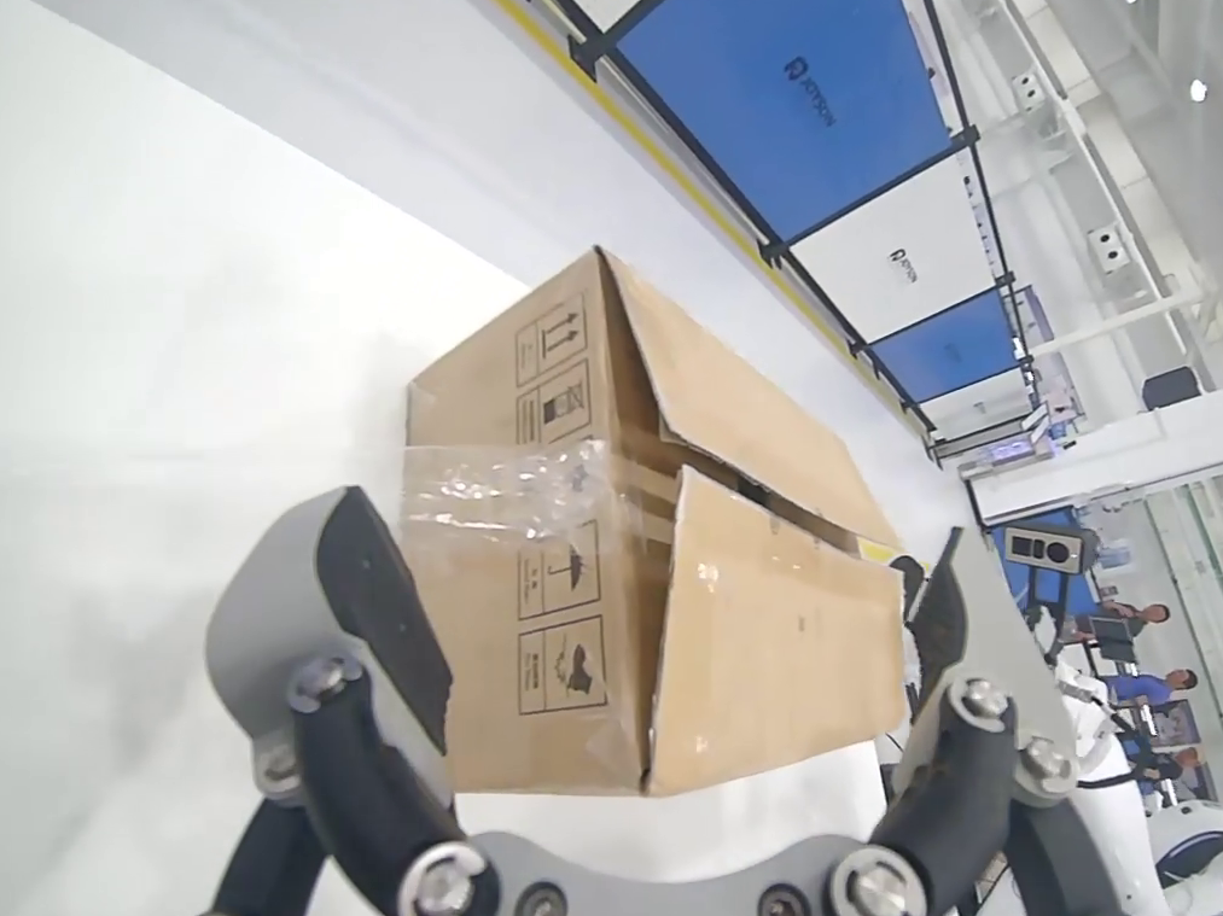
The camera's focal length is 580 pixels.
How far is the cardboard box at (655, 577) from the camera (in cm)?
25.4
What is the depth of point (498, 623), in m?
0.263
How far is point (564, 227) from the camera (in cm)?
174.6
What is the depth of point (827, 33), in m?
2.083
